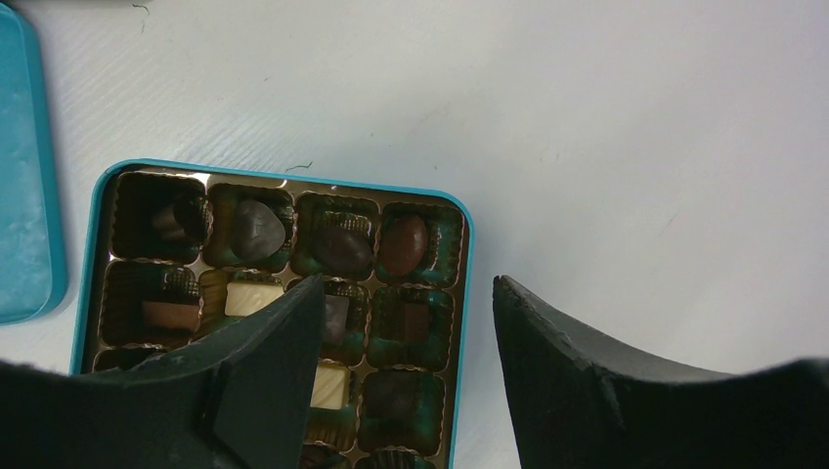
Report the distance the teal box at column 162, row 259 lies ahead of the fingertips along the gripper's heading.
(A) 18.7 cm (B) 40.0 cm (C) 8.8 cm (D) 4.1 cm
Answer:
D
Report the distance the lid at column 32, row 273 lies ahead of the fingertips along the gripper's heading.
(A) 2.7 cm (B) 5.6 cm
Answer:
B
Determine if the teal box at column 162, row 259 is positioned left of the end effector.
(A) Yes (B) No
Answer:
A
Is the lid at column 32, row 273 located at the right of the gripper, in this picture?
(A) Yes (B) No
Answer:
B
